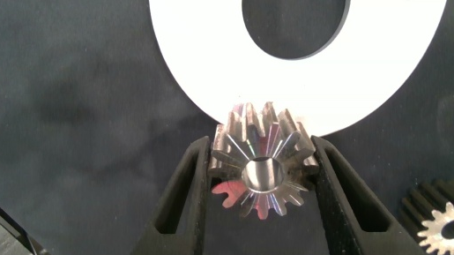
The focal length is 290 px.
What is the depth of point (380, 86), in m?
0.148
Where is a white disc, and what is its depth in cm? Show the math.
Pixel: (332, 85)
Endpoints: (168, 67), (414, 67)
Size in pixels = 414 − 168 = 246 px
True size ≈ 12.4 cm
Depth = focal length × true size / size in pixels = 290 × 12.4 / 246 = 14.6 cm
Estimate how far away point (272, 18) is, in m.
0.139
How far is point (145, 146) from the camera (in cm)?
17.2
